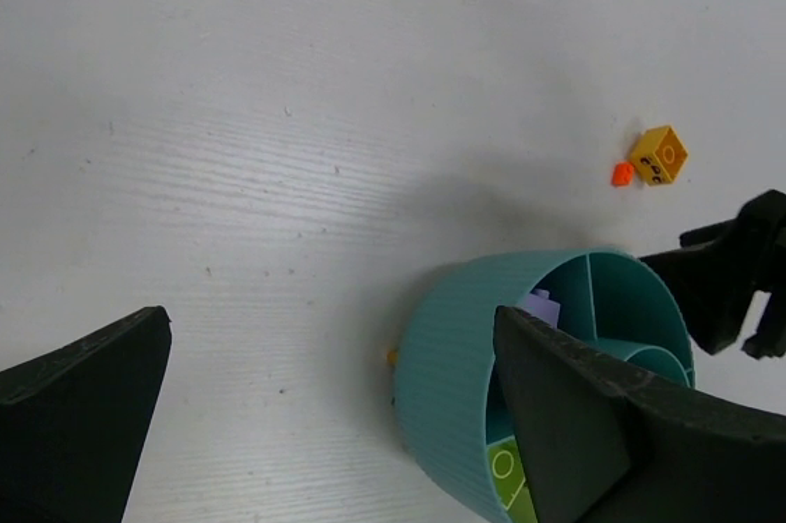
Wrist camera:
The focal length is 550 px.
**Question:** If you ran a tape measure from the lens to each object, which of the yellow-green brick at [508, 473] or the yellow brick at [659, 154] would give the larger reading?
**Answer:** the yellow brick

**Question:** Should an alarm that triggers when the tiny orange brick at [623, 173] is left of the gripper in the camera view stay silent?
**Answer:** yes

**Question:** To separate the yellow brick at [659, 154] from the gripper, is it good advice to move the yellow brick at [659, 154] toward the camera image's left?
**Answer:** no

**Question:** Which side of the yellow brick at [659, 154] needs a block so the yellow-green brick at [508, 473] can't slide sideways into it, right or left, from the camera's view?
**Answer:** left

